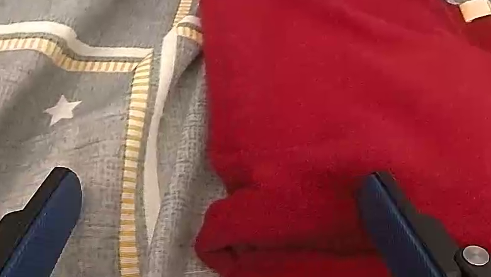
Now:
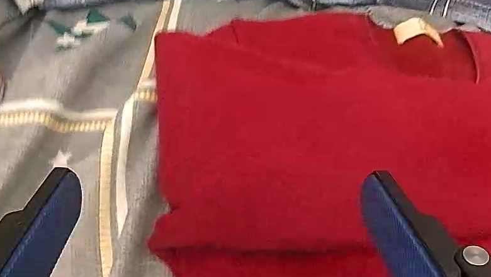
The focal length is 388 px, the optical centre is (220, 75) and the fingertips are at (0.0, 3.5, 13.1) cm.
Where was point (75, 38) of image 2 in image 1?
out of view
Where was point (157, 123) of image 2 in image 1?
[203, 74]
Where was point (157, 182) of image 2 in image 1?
[203, 152]
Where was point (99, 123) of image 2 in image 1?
[120, 63]
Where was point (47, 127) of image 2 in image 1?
[50, 59]
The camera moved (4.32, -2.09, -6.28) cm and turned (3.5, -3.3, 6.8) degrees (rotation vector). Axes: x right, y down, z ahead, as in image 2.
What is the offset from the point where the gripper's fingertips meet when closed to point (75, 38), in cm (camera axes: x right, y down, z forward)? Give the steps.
In image 1: out of view, so can't triangulate
Estimated depth ~ 31.3 cm
Right of the camera ~ -12.3 cm
Down from the camera ~ -3.2 cm
Offset = (right, down, depth) - fingertips = (-12.3, -3.2, 31.3) - (0.0, 3.5, 13.1) = (-12.3, -6.7, 18.2) cm
Would closing now pinch that exact spot? no
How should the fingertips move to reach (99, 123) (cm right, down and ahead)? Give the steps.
In image 1: (120, 63)
Lens distortion: too large to triangulate
Estimated depth ~ 23.8 cm
Right of the camera ~ -7.7 cm
Down from the camera ~ 3.0 cm
Offset = (right, down, depth) - fingertips = (-7.7, 3.0, 23.8) - (0.0, 3.5, 13.1) = (-7.7, -0.5, 10.7) cm
Would closing now pinch that exact spot? no
